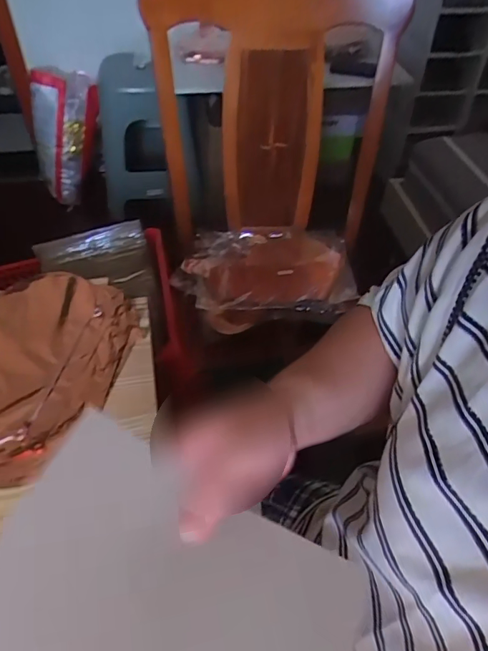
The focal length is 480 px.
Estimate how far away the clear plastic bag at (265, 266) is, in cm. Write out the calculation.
Endpoints: (172, 276), (355, 283)
Actual size ≈ 37.2 cm
Apparent size = sqrt((355 - 172)^2 + (283 - 276)^2) = 183 px
Distance = focal length * actual size / apparent size = 480 * 37.2 / 183 = 97.6 cm
